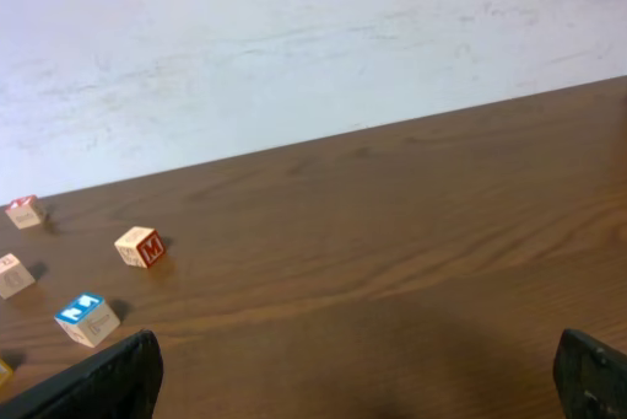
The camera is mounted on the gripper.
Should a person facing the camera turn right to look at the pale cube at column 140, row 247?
yes
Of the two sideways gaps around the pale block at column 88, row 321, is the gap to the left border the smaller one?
yes
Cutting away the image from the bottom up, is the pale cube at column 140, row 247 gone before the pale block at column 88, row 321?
no
